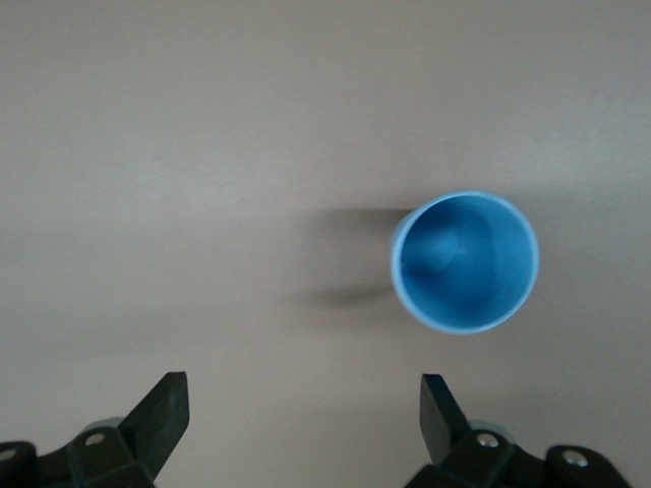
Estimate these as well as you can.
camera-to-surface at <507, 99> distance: 31.8 centimetres
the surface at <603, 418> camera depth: 35.2 centimetres
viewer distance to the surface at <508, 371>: 34.7 centimetres
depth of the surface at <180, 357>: 34.5 centimetres
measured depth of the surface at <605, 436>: 35.4 centimetres
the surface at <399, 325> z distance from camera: 34.2 centimetres
